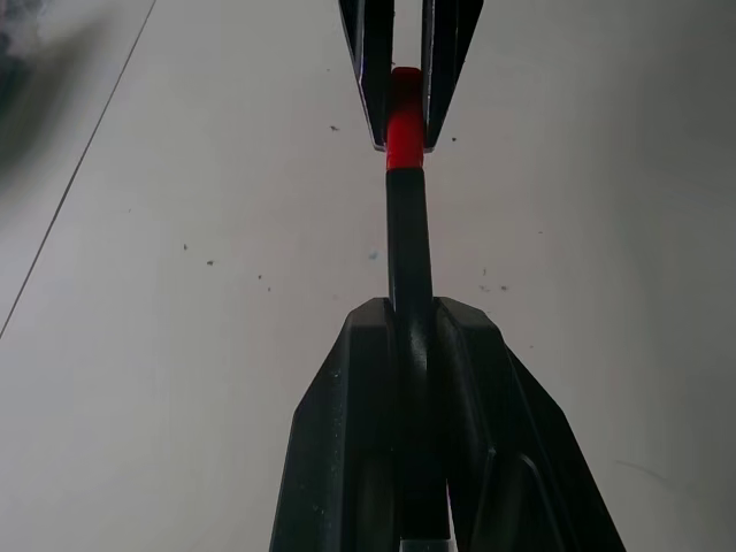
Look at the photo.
The marker near (409, 240) or the spot at (658, 483): which one is farther away from the camera? Answer: the spot at (658, 483)
What's the depth of the cap near (405, 116) in this frame (inches)? Roughly is fine. Answer: 4 inches
How far is the spot at (13, 79) from where the picture was taken (inches)? Roughly is fine. Answer: 14 inches
For the spot at (182, 276) and the spot at (357, 322), which is farther from the camera? Answer: the spot at (182, 276)
Which of these is closer to the viewer: the spot at (206, 282) or the spot at (314, 496)? Answer: the spot at (314, 496)
What distance separates the spot at (305, 255) from the camera (inches)? Roughly is fine. Answer: 8 inches
